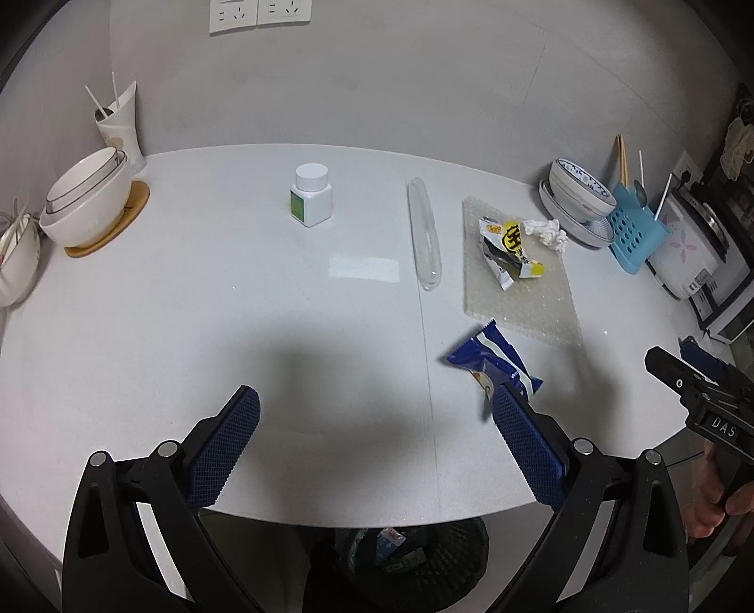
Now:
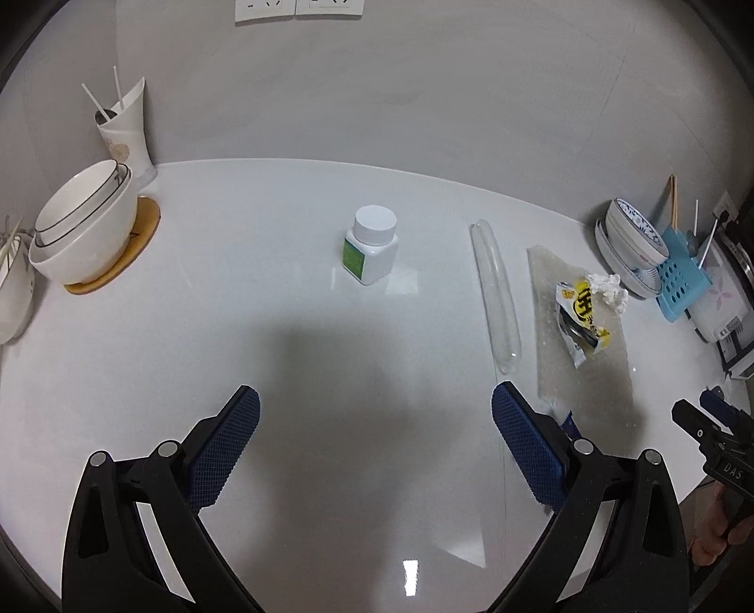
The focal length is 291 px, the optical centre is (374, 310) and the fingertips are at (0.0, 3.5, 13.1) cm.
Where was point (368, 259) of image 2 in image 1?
[307, 203]
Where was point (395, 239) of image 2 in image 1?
[329, 186]
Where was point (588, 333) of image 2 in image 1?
[514, 259]
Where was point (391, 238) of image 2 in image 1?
[326, 185]
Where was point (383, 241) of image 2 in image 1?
[318, 187]
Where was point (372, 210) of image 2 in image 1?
[310, 166]
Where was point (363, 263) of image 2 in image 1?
[303, 207]
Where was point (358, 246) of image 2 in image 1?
[299, 193]
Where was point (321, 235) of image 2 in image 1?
[276, 197]
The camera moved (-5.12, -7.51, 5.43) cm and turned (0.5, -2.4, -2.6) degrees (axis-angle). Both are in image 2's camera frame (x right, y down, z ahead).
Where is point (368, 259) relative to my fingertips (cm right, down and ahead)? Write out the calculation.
Match in image 1: (307, 203)
Lens distortion: too large to triangulate
Depth ~ 25.3 cm
Right of the camera = (x - centre x) * depth / focal length = (368 - 374) * 25.3 / 291 = -0.5 cm
Down from the camera = (y - centre y) * depth / focal length = (259 - 310) * 25.3 / 291 = -4.4 cm
From the fingertips = (right, down, depth) - fingertips = (-0.5, -4.4, 25.3) - (0.0, 3.5, 13.1) = (-0.5, -7.9, 12.2) cm
Between the fingers? no
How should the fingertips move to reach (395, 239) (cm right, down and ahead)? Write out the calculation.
Match in image 1: (329, 186)
Lens distortion: too large to triangulate
Depth ~ 25.8 cm
Right of the camera = (x - centre x) * depth / focal length = (395 - 374) * 25.8 / 291 = 1.9 cm
Down from the camera = (y - centre y) * depth / focal length = (239 - 310) * 25.8 / 291 = -6.3 cm
From the fingertips = (right, down, depth) - fingertips = (1.9, -6.3, 25.8) - (0.0, 3.5, 13.1) = (1.9, -9.8, 12.7) cm
Between the fingers? no
